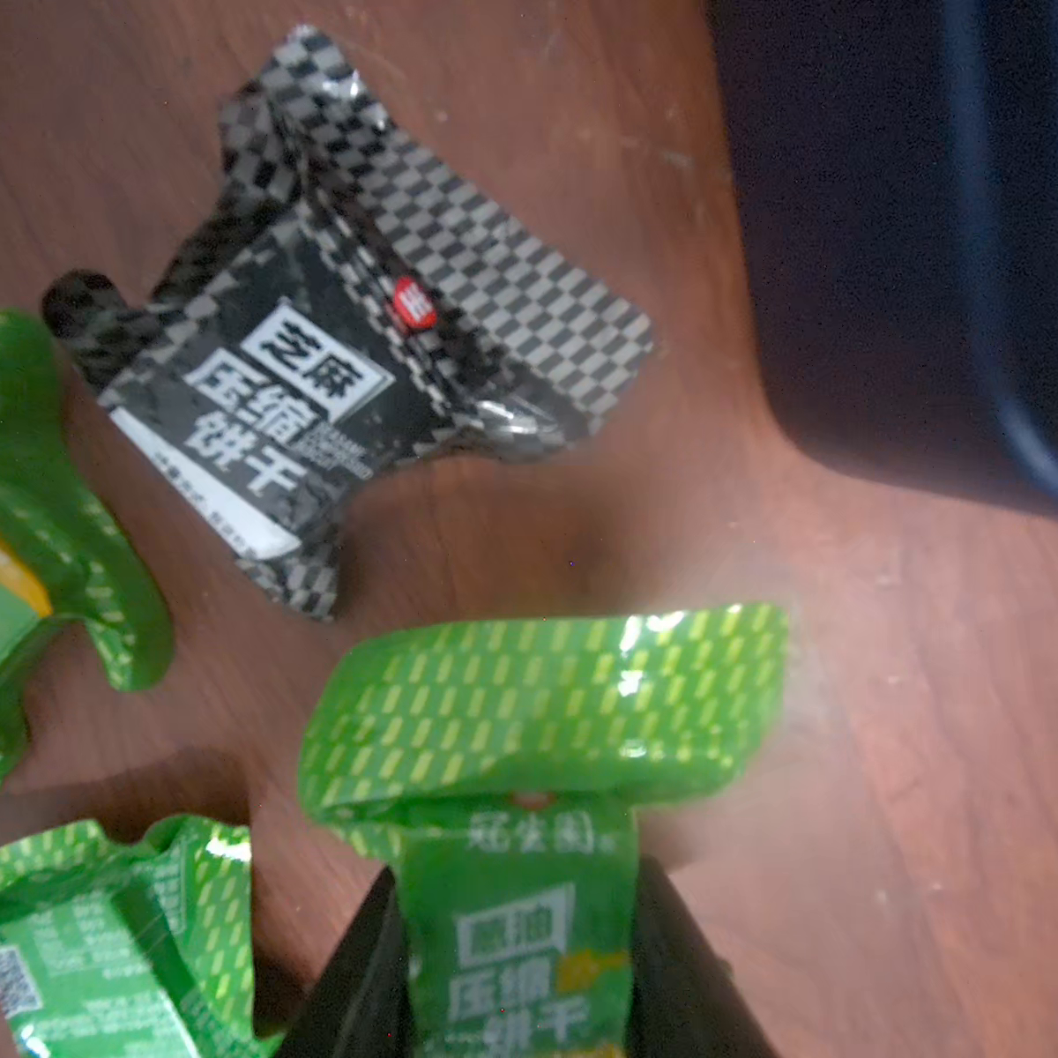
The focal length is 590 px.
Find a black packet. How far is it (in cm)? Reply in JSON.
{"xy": [362, 328], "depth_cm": 8.1}
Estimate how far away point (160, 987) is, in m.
0.113
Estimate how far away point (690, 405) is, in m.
0.104
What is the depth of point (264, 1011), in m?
0.134
